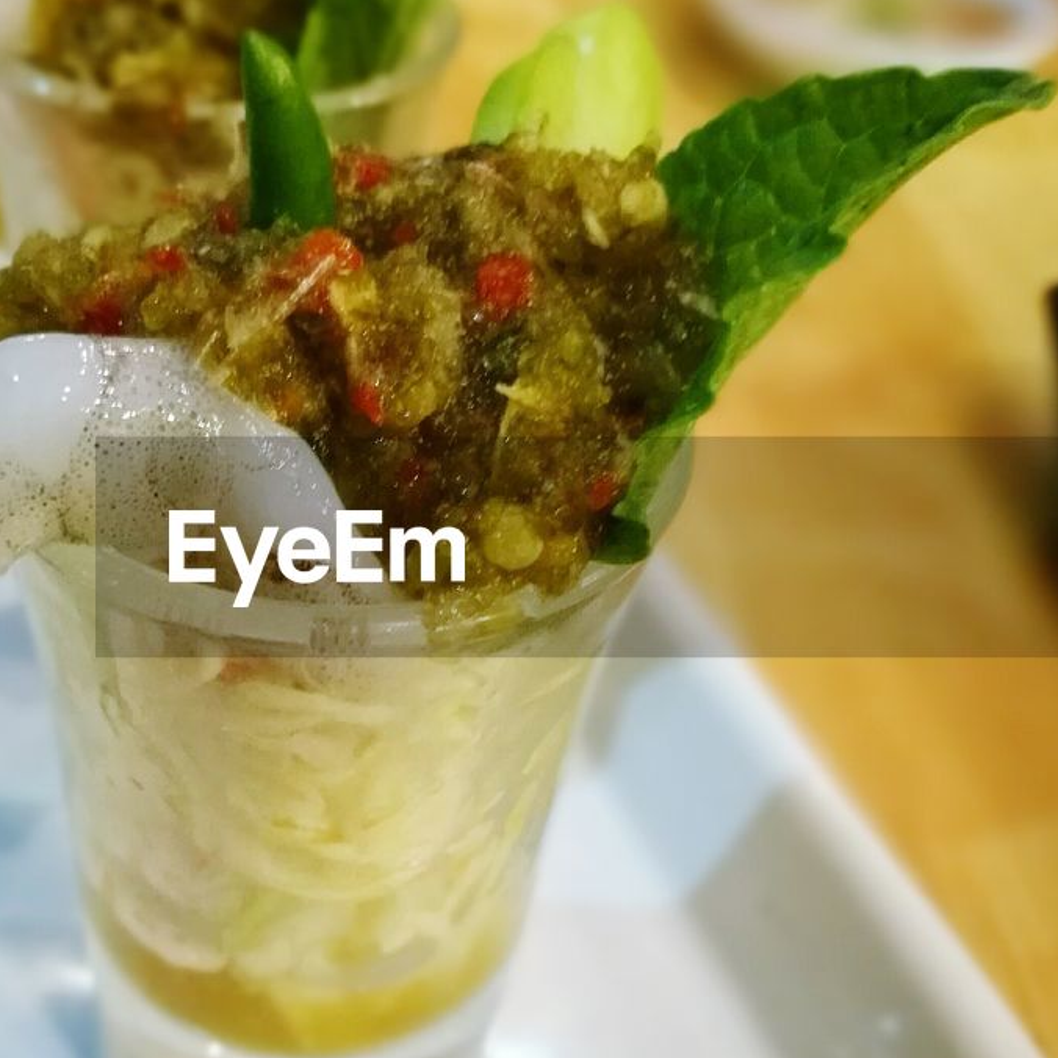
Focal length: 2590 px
Input: Give me the depth of the leafy garnish near (797,212). Use centimeters. Leave out the unit.
Output: 19.5
Input: Can I get the width of the green chili pepper near (284,143) (centimeters)? Leave out the unit.
Output: 0.6
